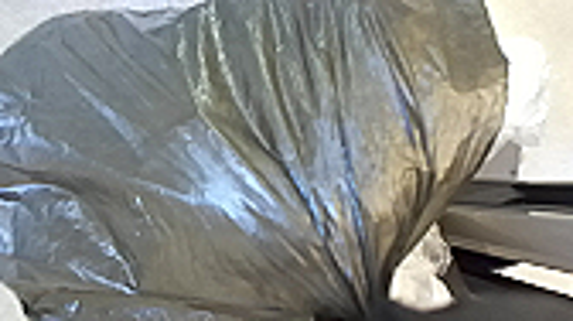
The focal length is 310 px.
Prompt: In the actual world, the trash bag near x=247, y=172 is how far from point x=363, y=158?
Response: Around 0.047 metres

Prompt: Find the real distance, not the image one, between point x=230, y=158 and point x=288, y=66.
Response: Around 0.047 metres

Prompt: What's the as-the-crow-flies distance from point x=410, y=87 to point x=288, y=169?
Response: Around 0.062 metres

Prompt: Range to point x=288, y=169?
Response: Around 0.127 metres

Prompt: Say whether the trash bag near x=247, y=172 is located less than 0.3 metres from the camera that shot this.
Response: Yes

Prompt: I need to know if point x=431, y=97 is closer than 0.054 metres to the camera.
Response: No

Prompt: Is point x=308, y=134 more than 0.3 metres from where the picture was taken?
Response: No

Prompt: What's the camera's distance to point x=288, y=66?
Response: Around 0.134 metres

